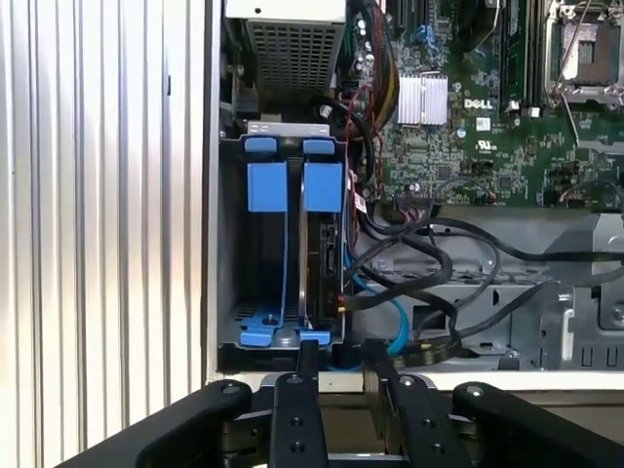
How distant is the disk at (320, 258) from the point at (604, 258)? 21.0 cm
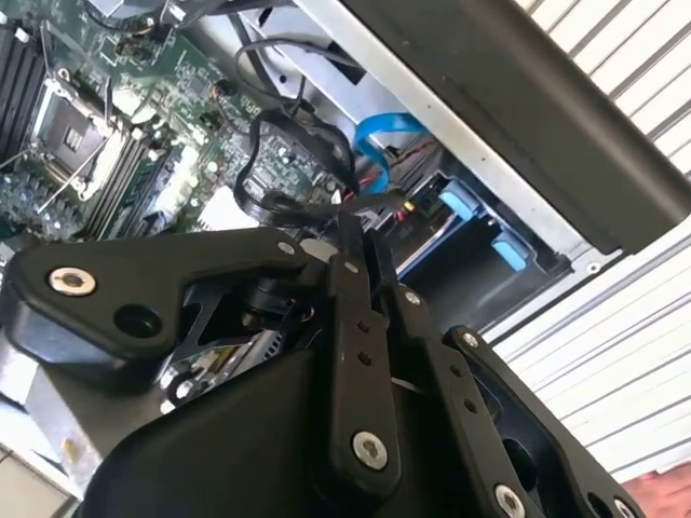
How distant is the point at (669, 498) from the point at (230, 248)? 63.9 cm
